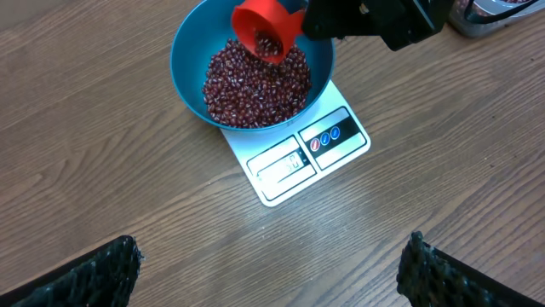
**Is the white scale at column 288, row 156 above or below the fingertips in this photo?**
Above.

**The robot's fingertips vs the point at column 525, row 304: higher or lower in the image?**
Higher.

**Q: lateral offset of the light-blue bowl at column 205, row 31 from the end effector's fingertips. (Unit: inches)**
Left by 3.1 inches.

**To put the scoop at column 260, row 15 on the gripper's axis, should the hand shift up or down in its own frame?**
Up.

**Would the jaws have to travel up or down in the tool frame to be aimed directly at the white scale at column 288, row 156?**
Down.

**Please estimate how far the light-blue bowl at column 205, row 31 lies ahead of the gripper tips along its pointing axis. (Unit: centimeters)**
Approx. 27.6 centimeters.

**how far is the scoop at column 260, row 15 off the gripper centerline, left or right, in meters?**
Left by 0.011 meters.

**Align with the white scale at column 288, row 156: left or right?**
Right.

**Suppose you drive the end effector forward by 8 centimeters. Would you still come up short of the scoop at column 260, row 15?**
Yes.

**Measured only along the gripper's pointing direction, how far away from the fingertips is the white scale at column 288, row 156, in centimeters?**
Approx. 23.0 centimeters.

